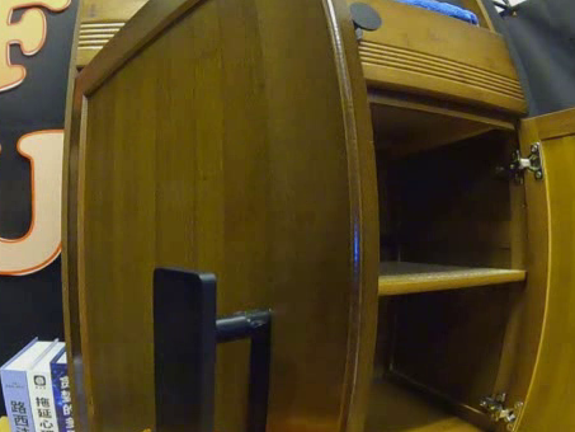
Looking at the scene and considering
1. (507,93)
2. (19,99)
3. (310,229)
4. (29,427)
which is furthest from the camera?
(19,99)

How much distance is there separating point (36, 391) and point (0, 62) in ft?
2.43

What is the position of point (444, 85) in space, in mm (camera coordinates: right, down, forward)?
(197, -174, 442)

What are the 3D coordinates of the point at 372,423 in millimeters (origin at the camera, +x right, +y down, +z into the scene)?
(159, 369, 570)

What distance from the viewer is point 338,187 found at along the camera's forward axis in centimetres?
12.8

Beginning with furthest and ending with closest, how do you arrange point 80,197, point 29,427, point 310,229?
point 29,427 > point 80,197 > point 310,229

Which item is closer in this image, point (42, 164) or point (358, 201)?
point (358, 201)

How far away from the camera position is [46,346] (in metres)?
0.48

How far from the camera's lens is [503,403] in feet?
1.55

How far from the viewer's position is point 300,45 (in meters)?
0.14

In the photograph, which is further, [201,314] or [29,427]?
[29,427]

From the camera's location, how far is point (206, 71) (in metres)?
0.19

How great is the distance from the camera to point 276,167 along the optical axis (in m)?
0.15

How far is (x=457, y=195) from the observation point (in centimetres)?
63.5

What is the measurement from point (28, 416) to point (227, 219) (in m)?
0.43

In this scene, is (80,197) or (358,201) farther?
(80,197)

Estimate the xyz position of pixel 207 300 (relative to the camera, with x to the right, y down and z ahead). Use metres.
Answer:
(-0.021, 0.026, 0.107)

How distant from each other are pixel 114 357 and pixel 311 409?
0.623 ft

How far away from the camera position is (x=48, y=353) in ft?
1.50

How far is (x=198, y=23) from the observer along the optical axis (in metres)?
0.20

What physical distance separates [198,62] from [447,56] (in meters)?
0.39

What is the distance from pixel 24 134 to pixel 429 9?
2.501ft

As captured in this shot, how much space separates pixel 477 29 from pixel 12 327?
1037mm
